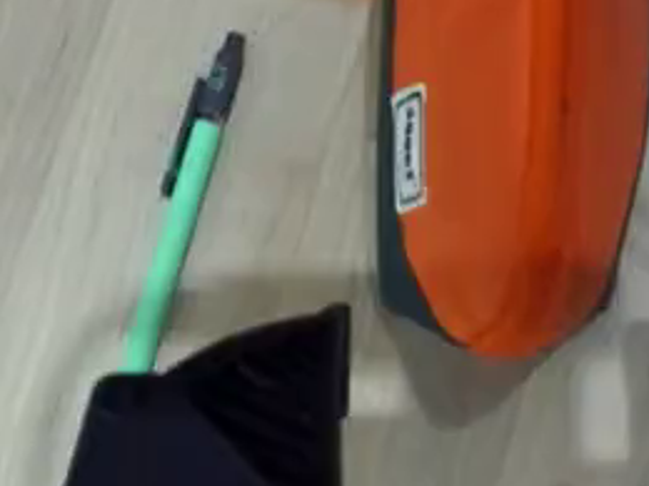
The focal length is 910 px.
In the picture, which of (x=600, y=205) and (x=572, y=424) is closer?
(x=600, y=205)

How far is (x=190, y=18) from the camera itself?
0.335 metres

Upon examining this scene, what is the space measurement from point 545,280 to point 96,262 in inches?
6.36

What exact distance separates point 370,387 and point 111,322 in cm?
9.3

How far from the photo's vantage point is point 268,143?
1.069ft

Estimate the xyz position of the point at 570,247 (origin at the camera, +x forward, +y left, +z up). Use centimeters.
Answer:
(24.2, -6.6, -0.1)

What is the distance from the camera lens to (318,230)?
0.320 metres

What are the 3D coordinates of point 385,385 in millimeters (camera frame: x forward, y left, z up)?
(310, -21, -49)

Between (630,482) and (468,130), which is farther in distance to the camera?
(630,482)

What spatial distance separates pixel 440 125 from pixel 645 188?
0.097 metres

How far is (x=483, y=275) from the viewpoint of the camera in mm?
246

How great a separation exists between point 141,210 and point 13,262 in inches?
1.90

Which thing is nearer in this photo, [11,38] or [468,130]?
[468,130]

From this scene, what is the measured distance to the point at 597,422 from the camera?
1.001 ft

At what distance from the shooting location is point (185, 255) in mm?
318

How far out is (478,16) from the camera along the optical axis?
0.247 meters

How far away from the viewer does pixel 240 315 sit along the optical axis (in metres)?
0.316

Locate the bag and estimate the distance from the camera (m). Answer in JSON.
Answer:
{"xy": [520, 78], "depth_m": 0.231}
